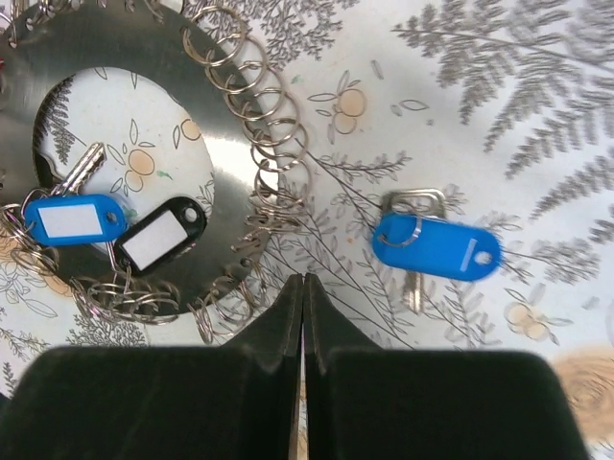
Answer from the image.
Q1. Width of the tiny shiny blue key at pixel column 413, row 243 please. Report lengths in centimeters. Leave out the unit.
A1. 2.1

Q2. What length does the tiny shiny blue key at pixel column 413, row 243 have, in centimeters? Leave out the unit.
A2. 4.8

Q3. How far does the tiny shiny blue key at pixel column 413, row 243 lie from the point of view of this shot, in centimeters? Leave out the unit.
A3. 14.2

